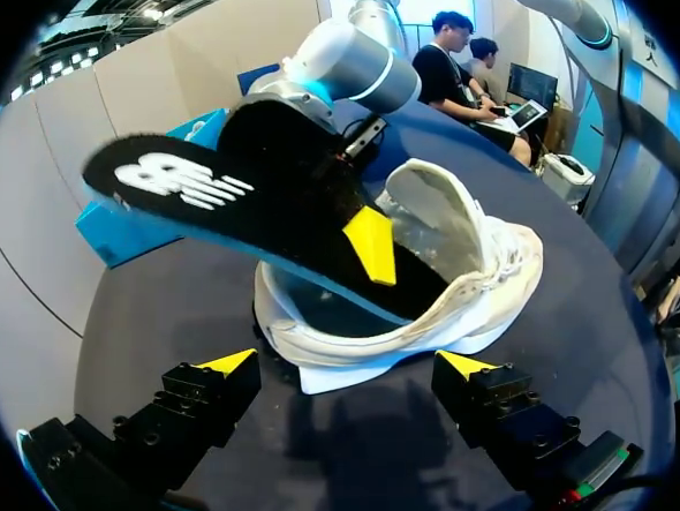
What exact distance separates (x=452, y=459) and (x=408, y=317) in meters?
0.142

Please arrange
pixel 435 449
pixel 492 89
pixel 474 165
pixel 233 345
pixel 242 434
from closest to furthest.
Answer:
pixel 435 449 → pixel 242 434 → pixel 233 345 → pixel 474 165 → pixel 492 89

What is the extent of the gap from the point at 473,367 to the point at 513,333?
17.9 centimetres

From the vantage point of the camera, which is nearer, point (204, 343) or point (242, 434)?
point (242, 434)

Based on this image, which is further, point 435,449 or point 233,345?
point 233,345

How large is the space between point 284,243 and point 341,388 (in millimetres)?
152

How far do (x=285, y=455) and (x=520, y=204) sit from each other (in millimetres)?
460

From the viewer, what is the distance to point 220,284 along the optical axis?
288 millimetres

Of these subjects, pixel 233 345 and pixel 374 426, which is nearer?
pixel 374 426

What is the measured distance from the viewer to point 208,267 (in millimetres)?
312

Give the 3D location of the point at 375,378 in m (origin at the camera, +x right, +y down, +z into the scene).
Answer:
(0.030, 0.108, 0.192)

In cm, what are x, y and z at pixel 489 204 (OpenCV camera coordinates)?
(23.2, -8.1, 32.3)

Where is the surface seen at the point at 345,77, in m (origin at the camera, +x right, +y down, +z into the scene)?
(0.004, -0.198, 0.219)

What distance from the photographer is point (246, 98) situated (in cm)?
13.6

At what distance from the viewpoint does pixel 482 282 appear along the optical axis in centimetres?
13.3

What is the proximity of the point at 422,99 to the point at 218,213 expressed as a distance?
4.628 feet

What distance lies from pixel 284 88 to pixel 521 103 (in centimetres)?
233.4

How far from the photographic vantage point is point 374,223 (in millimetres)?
129

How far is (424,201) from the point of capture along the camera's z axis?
15.1 centimetres

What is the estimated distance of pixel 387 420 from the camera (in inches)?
6.53

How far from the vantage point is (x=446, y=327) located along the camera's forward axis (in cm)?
15.1

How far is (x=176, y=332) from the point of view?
244 millimetres

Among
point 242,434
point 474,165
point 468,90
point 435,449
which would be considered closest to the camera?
point 435,449
